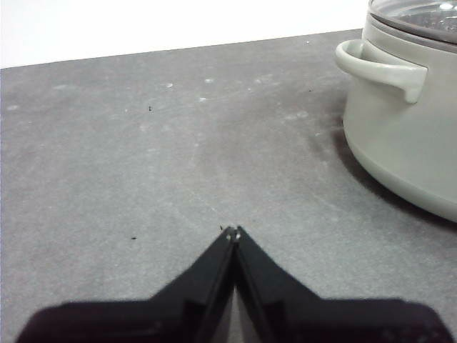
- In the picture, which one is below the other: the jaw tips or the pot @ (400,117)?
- The jaw tips
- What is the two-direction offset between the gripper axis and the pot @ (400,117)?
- Right: 117 millimetres; up: 27 millimetres
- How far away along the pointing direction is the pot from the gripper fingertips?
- About 113 millimetres
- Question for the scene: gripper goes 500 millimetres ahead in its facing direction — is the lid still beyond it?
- No
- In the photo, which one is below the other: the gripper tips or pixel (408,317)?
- Pixel (408,317)
